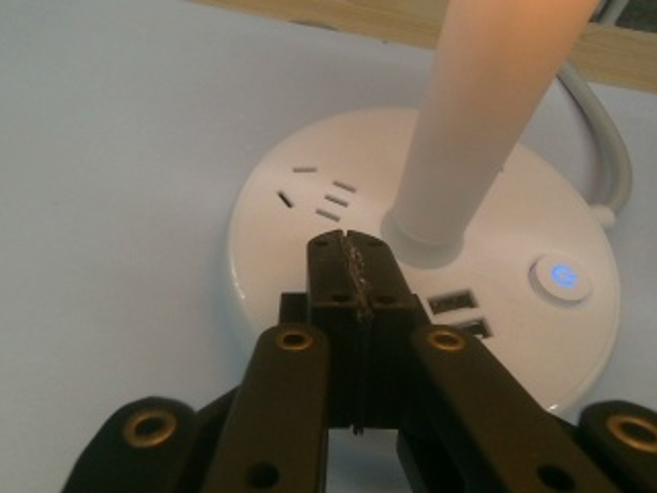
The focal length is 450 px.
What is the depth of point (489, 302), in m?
0.125
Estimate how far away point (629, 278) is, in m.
0.169
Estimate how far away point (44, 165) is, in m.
0.187
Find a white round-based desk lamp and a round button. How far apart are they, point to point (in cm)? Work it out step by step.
White round-based desk lamp: pixel (426, 179), depth ≈ 10.9 cm
Round button: pixel (557, 274), depth ≈ 12.9 cm
Offset in the image plane ≈ 5.0 cm
Depth offset = 12.9 - 10.9 = 2.0 cm
Straight-line distance = √(offset in the image plane² + depth offset²) = √(5.0² + 2.0²) = 5.4 cm
